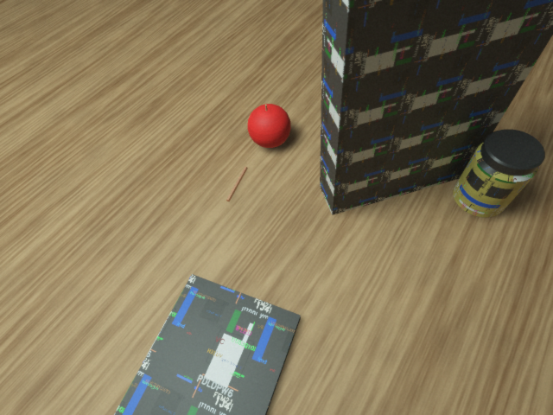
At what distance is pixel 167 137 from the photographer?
0.575 meters

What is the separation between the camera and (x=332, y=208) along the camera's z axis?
44.6 centimetres

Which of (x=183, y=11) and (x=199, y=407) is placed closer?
(x=199, y=407)

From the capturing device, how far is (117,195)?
1.691 feet

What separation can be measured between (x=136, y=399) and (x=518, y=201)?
52.3 centimetres

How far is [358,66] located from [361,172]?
0.485 feet

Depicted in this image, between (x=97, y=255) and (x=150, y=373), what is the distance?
0.189m

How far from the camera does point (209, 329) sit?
0.380 meters

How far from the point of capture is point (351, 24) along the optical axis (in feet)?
0.780

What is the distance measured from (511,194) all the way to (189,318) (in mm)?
403

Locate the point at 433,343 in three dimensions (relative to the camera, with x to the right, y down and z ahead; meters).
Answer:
(0.170, 0.148, 0.358)

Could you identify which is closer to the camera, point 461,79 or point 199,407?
point 461,79

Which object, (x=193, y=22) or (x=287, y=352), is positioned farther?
(x=193, y=22)

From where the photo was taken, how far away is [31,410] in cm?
36.2

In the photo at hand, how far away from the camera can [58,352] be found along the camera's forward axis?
0.394m

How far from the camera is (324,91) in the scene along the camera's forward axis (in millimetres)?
334

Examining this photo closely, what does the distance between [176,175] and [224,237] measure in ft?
0.472

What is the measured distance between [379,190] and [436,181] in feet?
0.295

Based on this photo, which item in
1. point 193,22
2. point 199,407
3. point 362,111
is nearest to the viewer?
point 362,111

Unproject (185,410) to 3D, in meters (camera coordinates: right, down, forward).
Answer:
(-0.094, 0.208, 0.339)

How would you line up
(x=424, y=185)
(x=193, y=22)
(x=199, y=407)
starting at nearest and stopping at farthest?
(x=199, y=407) → (x=424, y=185) → (x=193, y=22)

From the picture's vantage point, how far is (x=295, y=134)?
1.800 feet

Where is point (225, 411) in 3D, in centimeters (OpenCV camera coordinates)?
(-5.1, 20.7, 33.5)
